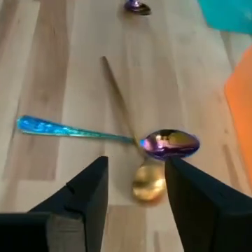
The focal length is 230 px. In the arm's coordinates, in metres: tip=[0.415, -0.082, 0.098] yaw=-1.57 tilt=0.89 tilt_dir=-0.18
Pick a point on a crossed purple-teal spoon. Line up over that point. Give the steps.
Crossed purple-teal spoon: at (111, 136)
Spot straight below the gripper: (101, 205)
Error right in the image ~ 0.008 m
Error up in the image ~ 0.067 m
Image right, in the arm's axes = (cos(yaw), sin(yaw)) = (cos(-1.57), sin(-1.57)) = (0.001, -1.000)
Image up, in the arm's axes = (-sin(yaw), cos(yaw)) = (1.000, 0.001)
Move = error right * image right + error up * image up = 0.008 * (0.001, -1.000) + 0.067 * (1.000, 0.001) = (0.067, -0.008) m
New position = tip + move = (0.415, -0.082) + (0.067, -0.008) = (0.482, -0.090) m
Distance to move = sqrt(0.067**2 + (-0.008)**2) = 0.067 m
Lined up already (within 0.02 m)? 0.067 >= 0.02, so no
